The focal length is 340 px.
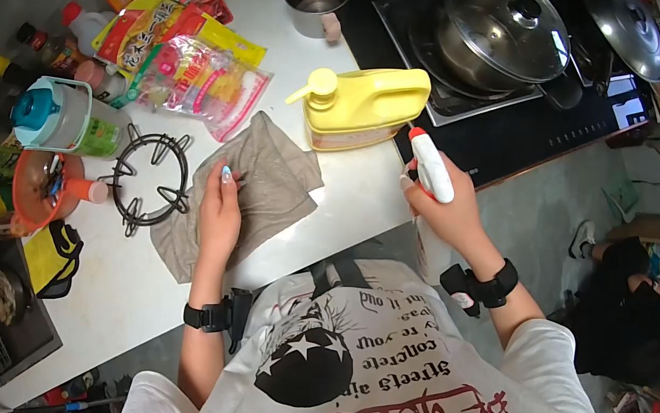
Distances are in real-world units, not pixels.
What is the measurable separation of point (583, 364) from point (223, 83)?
79.33 inches

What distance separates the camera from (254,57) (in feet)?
1.808

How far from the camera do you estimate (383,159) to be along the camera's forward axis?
0.549 meters

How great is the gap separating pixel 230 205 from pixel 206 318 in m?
0.144

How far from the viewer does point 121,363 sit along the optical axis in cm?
127.3

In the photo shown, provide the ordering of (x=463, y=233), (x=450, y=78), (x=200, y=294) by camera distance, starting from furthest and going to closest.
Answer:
(x=450, y=78) → (x=200, y=294) → (x=463, y=233)

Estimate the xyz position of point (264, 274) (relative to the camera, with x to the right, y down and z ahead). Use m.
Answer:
(-0.113, 0.113, 0.554)

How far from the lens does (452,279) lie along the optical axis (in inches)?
15.61

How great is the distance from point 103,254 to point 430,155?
0.609 meters

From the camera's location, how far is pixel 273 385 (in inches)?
9.00

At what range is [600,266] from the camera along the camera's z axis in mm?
1181

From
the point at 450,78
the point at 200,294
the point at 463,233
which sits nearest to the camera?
the point at 463,233

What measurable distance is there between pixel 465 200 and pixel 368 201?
0.750 feet

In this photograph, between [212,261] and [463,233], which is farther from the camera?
[212,261]

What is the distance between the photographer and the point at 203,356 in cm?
35.8

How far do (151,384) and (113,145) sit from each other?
411mm

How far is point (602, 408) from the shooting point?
1.390 m

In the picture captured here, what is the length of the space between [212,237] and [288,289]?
15.5cm

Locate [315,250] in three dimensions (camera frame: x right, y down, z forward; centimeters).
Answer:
(-2.4, 7.3, 55.2)

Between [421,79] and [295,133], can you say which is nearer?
[421,79]

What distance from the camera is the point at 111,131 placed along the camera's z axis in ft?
1.516

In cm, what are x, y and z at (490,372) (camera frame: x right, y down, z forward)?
(14.4, 14.5, 24.7)
